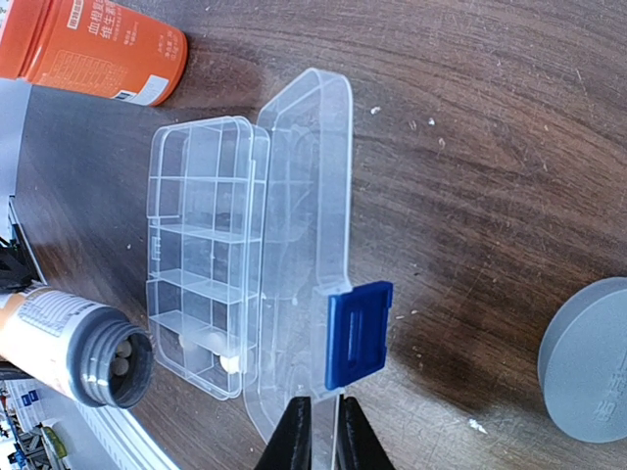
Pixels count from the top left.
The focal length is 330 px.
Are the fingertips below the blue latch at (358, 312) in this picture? Yes.
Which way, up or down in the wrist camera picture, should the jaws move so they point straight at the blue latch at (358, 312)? Up.
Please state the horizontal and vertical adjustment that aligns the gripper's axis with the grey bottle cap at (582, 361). 7.3 cm to the right; 2.6 cm up.
